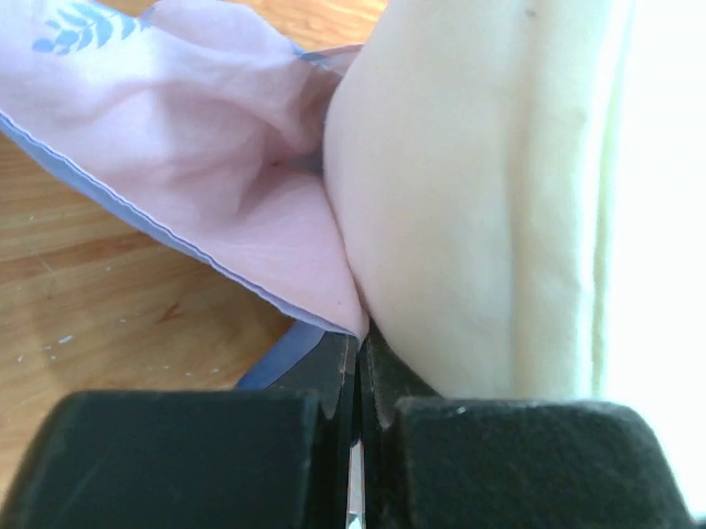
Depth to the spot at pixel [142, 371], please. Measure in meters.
0.334 meters

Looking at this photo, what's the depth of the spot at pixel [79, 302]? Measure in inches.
11.7 inches

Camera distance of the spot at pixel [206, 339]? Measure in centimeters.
37.8 centimeters

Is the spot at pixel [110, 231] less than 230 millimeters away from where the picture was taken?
No

